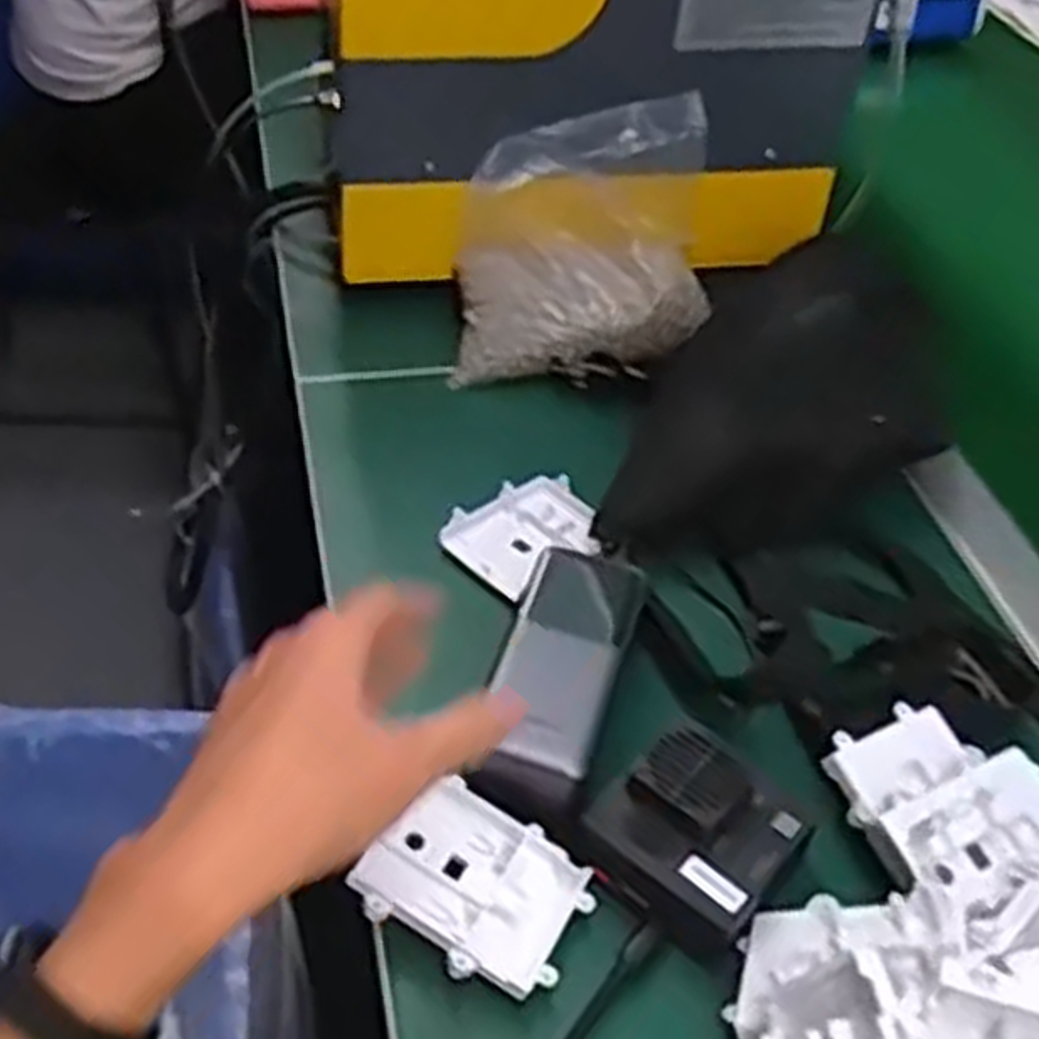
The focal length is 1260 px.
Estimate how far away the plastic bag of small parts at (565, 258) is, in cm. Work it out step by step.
Opposite edges: (580, 116), (580, 378)
True size ≈ 16.5 cm
Apparent size = 378 - 116 = 262 px
Distance from the camera = focal length × true size / apparent size = 1260 × 16.5 / 262 = 79.4 cm
